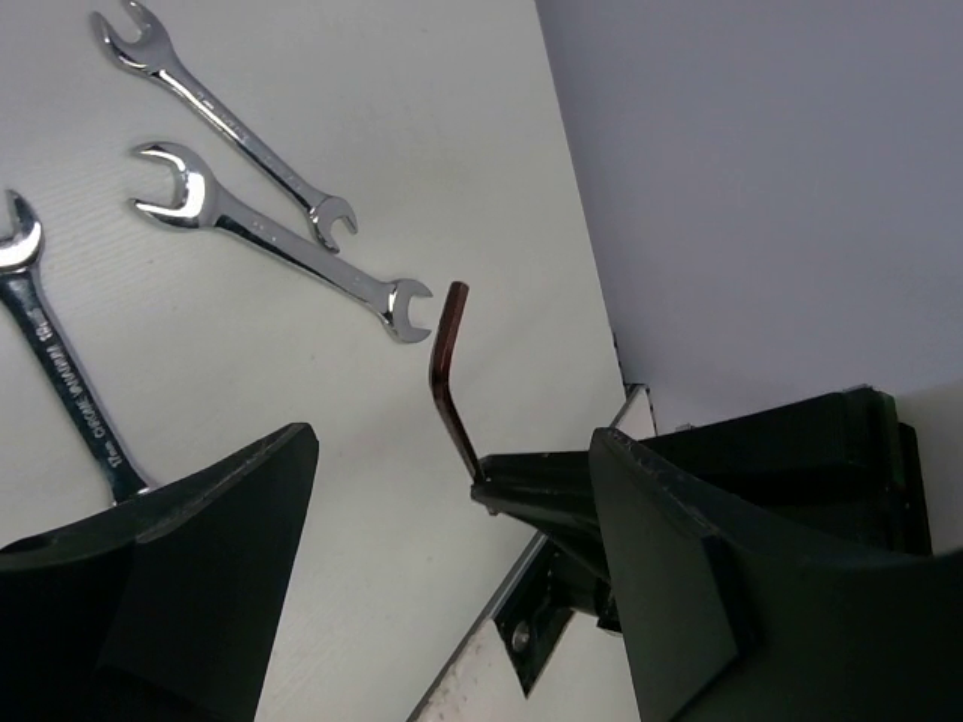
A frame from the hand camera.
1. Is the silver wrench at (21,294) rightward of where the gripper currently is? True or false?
False
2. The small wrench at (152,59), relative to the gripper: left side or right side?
Left
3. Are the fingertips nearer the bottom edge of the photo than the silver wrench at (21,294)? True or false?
True
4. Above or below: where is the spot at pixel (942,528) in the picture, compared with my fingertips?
Below
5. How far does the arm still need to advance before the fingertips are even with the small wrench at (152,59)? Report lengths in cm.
About 21.7 cm
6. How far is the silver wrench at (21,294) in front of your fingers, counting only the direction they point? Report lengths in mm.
About 100 mm
